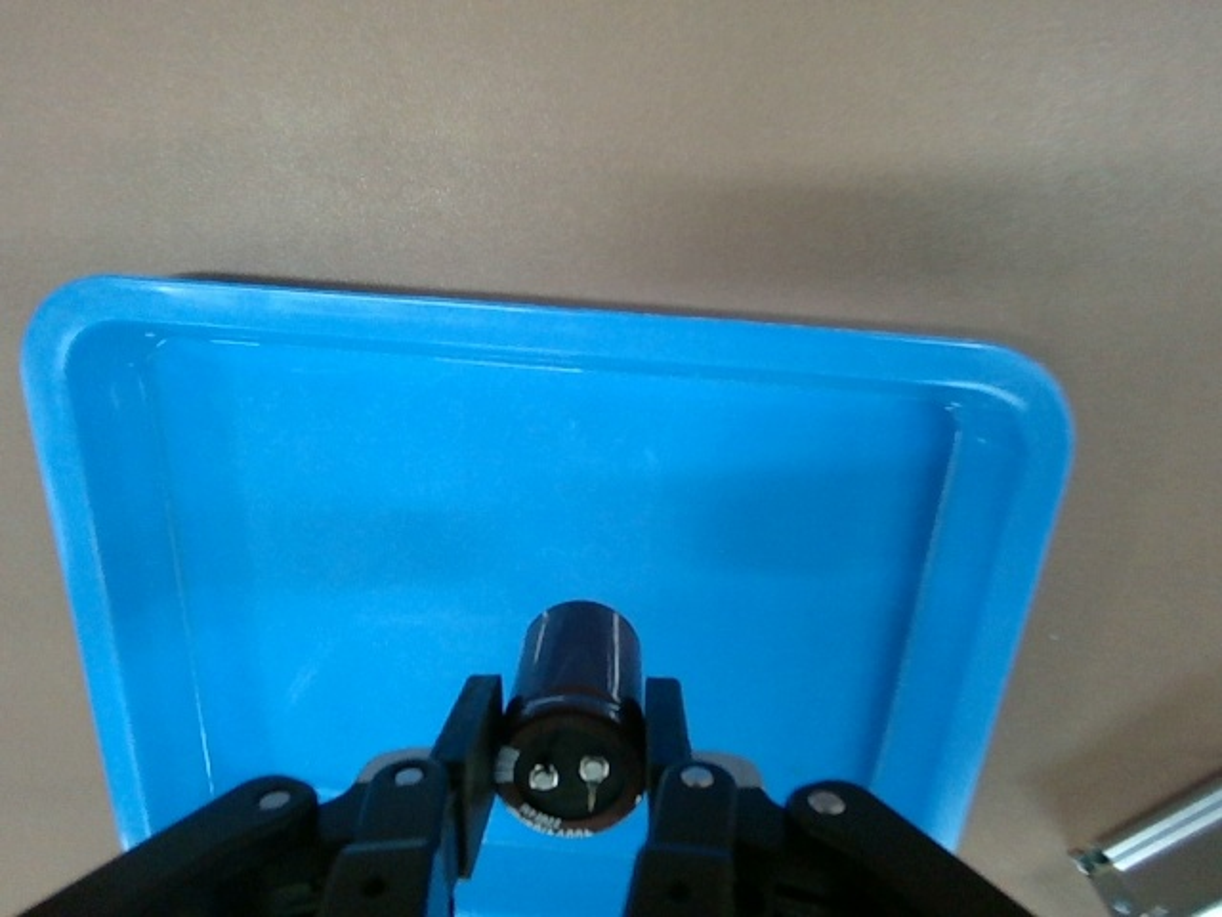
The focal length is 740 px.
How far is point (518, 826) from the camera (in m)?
0.324
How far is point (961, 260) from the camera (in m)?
0.240
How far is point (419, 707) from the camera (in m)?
0.307
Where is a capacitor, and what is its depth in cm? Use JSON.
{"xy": [571, 711], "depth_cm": 13.8}
